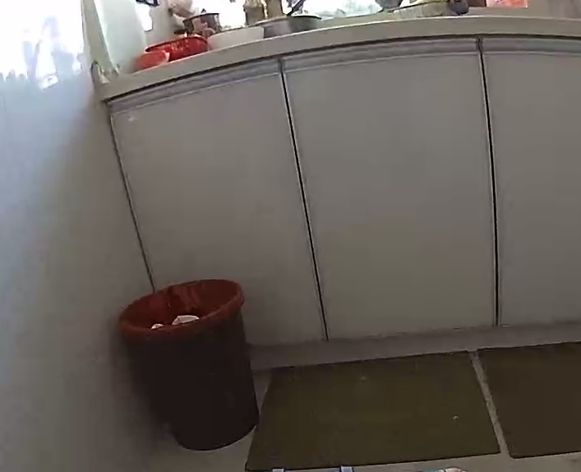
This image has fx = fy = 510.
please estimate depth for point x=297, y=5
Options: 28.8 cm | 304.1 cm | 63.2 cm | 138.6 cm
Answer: 138.6 cm
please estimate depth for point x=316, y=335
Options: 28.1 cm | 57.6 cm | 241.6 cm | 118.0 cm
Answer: 118.0 cm
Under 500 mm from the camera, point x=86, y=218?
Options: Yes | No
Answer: No
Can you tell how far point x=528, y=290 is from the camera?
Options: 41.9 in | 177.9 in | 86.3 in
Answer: 41.9 in
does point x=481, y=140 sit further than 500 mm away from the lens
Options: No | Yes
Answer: Yes
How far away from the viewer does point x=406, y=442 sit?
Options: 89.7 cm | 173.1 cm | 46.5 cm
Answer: 89.7 cm
